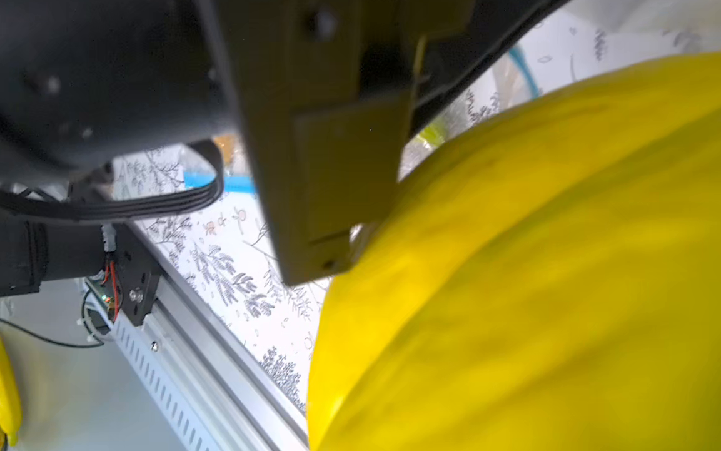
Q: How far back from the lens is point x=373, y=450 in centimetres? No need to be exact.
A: 6
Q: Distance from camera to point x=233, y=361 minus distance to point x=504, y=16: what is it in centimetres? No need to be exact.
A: 24
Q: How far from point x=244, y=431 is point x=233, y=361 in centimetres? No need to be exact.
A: 5
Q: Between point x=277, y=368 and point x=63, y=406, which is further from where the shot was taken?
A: point x=63, y=406
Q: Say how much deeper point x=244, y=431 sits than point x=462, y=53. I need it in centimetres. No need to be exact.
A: 23
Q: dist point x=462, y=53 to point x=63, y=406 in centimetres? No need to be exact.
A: 64
